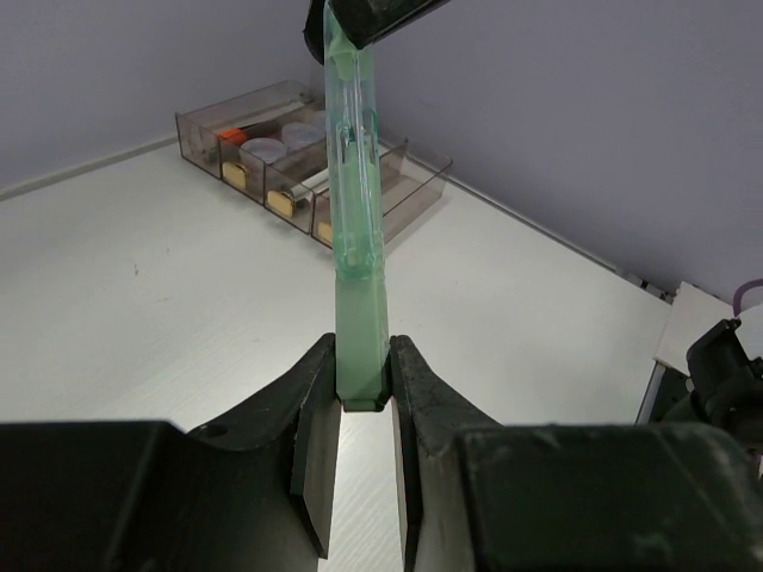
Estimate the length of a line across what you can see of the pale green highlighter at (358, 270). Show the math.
True size ≈ 10.1 cm
Endpoints: (349, 41), (364, 410)
Apparent size = √((364 - 349)² + (410 - 41)²) = 369 px
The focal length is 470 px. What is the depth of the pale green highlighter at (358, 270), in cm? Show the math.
Distance from the camera = focal length × true size / apparent size = 470 × 10.1 / 369 = 12.9 cm
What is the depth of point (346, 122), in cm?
12.8
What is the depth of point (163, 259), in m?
0.510
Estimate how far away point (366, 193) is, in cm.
12.7
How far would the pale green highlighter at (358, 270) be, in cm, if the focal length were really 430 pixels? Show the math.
Distance from the camera = focal length × true size / apparent size = 430 × 10.1 / 369 = 11.8 cm
